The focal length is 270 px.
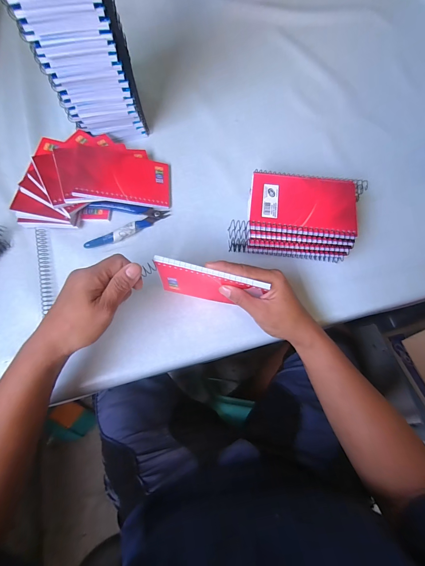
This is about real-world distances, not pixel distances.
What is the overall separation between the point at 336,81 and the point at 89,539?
4.726 ft

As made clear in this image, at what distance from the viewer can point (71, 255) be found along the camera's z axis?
383mm

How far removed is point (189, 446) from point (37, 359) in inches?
11.14

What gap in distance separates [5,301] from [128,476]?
0.313 metres

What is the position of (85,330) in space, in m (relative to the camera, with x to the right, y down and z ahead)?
(-0.120, 0.045, 0.257)

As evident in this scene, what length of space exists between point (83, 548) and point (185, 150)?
1236 millimetres

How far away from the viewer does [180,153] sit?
1.473ft

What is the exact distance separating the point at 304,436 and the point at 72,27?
61.1cm

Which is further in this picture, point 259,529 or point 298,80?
point 298,80

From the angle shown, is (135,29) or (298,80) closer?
(298,80)

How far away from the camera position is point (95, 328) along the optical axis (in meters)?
0.263

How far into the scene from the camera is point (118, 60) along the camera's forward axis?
340 mm

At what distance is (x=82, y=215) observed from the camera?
402 mm

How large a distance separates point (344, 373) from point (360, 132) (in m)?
0.414

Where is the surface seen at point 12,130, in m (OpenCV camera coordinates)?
(-0.333, -0.253, 0.451)

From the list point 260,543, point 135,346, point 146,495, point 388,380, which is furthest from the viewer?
point 388,380

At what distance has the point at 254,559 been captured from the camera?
0.217 meters

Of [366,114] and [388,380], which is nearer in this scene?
[366,114]

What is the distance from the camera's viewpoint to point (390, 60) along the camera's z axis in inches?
20.21

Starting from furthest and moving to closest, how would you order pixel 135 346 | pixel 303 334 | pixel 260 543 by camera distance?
pixel 135 346 > pixel 303 334 > pixel 260 543

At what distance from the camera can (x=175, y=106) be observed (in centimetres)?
47.6

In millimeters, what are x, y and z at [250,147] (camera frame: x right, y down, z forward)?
(63, -224, 447)

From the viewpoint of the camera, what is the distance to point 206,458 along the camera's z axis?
40.1cm
